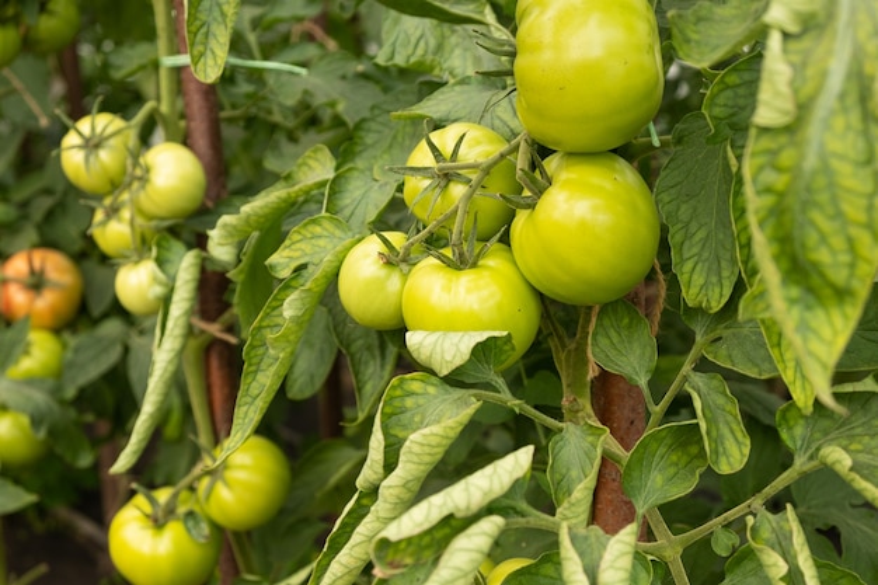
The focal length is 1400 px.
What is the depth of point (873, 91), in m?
0.513
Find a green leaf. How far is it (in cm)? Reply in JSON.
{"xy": [284, 326], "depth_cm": 70.9}
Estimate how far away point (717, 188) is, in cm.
66.4
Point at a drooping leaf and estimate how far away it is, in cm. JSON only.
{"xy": [699, 213], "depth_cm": 66.4}
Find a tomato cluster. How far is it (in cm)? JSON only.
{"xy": [131, 198], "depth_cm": 98.4}
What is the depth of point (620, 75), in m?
0.618
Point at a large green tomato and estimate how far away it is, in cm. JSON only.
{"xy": [588, 230], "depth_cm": 64.1}
